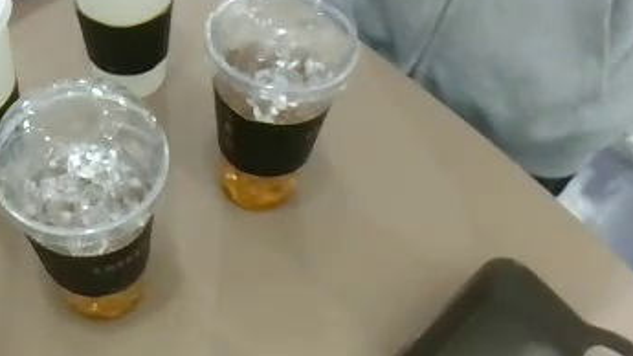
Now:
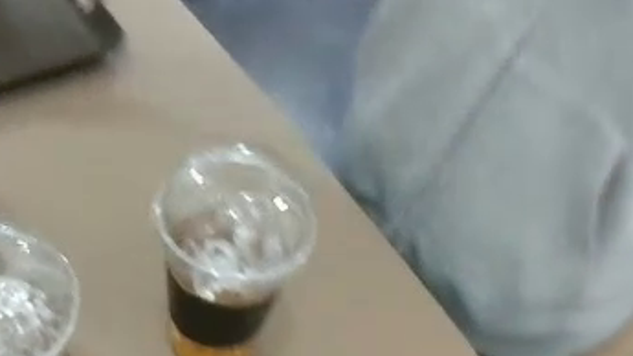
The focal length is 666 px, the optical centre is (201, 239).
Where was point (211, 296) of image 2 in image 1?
[271, 118]
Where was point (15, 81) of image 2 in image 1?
out of view
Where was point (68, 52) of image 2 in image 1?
out of view
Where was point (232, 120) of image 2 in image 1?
out of view
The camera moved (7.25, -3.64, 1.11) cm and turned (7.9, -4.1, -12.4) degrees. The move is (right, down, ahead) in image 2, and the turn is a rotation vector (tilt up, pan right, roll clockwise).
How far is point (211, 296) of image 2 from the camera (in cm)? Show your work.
In image 1: (271, 118)
Lens distortion: small
Without the rotation = (271, 118) rotated by (-7.9, 4.1, 12.4) degrees = (333, 232)
Disparity in x = 333 - 211 = 122 px
Pixels from centre = 333 - 201 = 132 px
Depth = (focal length * move right - pixels from centre * move ahead) / disparity = (666 * 7.25 - 132 * 1.11) / 122 = (4828.5 - 146.52) / 122 = 4681.98 / 122 = 38.4 cm
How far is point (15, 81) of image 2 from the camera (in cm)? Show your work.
In image 1: out of view, so can't triangulate
Depth by eye ≈ 61.5 cm
